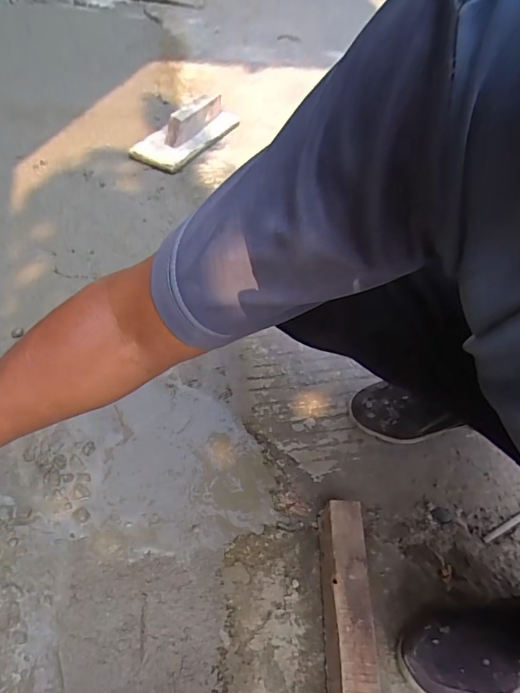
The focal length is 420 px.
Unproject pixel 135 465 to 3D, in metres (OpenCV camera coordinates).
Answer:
(-0.181, 0.175, 0.551)

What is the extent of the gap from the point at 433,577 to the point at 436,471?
173 millimetres

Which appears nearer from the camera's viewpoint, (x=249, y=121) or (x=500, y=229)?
(x=500, y=229)

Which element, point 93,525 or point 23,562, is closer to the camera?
point 23,562

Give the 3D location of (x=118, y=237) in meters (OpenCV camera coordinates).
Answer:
(-0.293, -0.198, 0.870)

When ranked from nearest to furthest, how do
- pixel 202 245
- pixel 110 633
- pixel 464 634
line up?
pixel 202 245, pixel 110 633, pixel 464 634

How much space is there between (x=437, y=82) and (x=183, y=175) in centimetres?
95.7

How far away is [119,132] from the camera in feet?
3.868

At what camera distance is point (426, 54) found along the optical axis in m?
0.195

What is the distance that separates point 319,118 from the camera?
0.784 feet

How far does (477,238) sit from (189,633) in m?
0.455

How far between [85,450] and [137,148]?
31.49 inches

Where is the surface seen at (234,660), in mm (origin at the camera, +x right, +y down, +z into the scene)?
(-28, 358, 401)

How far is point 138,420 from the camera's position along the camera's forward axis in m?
0.599

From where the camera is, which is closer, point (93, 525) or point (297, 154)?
point (297, 154)

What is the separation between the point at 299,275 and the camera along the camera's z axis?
0.248 metres

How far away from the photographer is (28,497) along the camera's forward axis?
0.489 m

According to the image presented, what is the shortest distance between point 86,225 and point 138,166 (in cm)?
22.5

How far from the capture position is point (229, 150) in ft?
4.113

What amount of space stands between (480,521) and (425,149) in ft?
1.922

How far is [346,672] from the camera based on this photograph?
14.74 inches

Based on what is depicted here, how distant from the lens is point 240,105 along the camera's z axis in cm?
135.5

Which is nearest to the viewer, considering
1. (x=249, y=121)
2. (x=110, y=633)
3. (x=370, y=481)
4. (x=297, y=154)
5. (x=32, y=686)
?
(x=297, y=154)
